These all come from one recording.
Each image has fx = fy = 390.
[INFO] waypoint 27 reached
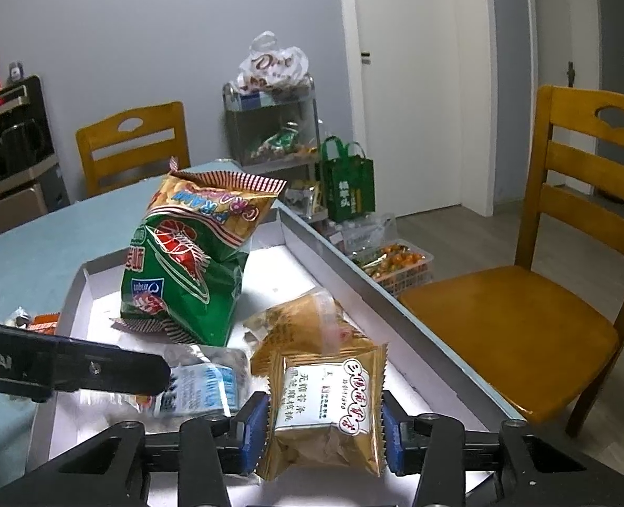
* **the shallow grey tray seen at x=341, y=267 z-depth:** 0.26m
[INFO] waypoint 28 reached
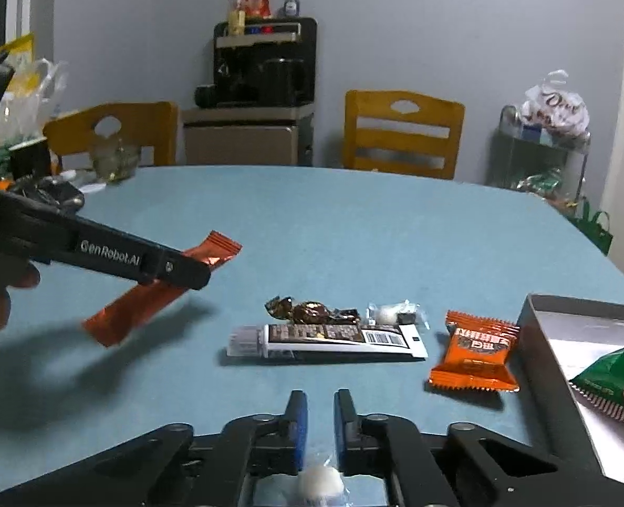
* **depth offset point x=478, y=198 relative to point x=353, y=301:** 0.33m
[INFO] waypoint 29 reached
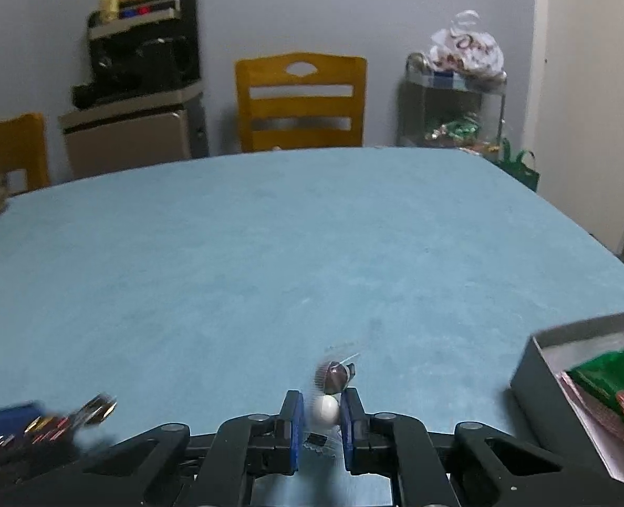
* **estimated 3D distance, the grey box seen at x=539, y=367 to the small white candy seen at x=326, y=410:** 0.13m
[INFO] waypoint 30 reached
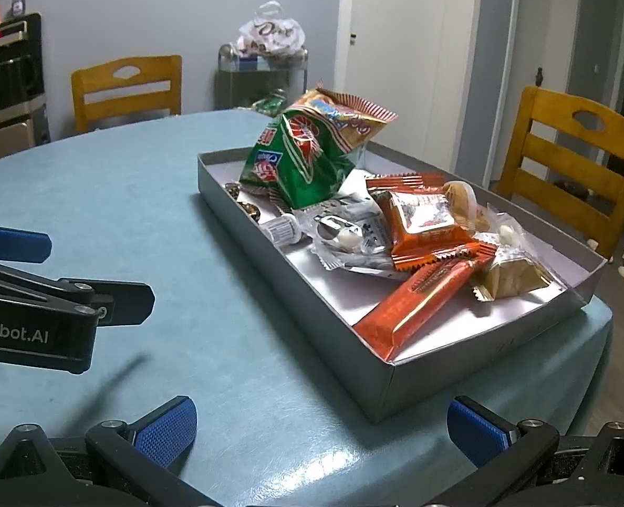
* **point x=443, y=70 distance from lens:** 2.23m
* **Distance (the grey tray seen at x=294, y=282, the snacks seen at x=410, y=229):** 0.08m
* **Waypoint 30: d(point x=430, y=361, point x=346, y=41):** 2.02m
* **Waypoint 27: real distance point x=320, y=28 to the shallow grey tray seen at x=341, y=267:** 1.72m
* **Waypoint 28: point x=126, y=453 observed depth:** 0.07m
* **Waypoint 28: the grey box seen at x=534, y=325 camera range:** 0.24m
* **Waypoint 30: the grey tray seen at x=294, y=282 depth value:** 0.20m
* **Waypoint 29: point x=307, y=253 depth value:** 0.35m
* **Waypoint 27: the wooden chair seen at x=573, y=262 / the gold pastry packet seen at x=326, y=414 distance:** 2.24m
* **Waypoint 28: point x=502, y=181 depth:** 1.45m
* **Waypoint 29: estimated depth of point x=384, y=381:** 0.22m
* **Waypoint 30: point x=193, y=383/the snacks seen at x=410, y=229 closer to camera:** point x=193, y=383
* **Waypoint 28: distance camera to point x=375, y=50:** 1.42m
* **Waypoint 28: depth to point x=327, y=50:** 1.45m
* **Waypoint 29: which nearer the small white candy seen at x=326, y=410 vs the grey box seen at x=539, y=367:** the small white candy
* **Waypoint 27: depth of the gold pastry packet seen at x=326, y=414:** 0.11m
